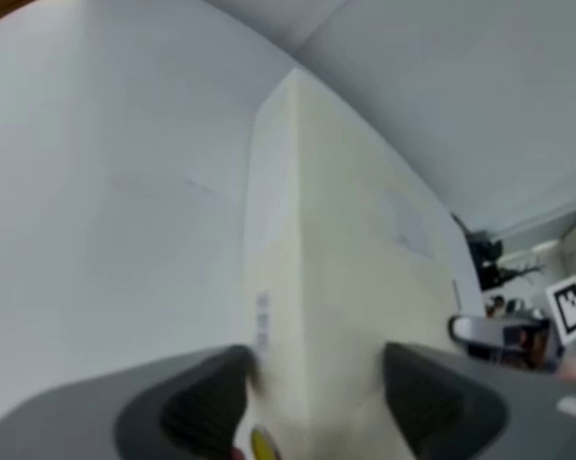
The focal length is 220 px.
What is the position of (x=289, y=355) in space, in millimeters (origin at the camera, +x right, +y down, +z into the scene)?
(0, 45, 71)

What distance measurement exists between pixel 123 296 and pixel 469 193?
1.073m

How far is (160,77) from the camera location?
0.153 meters

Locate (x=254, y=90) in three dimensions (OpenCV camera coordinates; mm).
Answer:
(-39, -154, 219)

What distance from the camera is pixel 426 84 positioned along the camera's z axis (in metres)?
0.359

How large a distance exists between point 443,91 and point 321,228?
0.526 m

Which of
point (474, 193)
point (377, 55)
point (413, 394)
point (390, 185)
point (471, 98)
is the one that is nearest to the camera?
point (413, 394)

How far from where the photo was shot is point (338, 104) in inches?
5.50

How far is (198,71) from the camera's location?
0.181 m

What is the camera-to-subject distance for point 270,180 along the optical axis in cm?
11.2

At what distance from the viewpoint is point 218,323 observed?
0.392ft

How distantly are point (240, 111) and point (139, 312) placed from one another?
0.600 feet

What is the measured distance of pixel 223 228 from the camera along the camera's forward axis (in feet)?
0.473

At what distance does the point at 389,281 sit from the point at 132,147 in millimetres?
175

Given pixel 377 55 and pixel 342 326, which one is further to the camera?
pixel 377 55

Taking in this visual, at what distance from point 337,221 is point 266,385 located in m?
0.078

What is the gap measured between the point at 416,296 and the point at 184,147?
7.30 inches

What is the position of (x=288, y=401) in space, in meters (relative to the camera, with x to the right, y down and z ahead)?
(-0.002, 0.062, 0.066)

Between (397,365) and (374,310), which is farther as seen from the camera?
(374,310)

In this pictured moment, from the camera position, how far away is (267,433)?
0.225 feet

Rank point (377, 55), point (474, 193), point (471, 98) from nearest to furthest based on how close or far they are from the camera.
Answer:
point (377, 55) < point (471, 98) < point (474, 193)

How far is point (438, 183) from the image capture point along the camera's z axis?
0.680 m

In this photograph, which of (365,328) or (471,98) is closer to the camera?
(365,328)
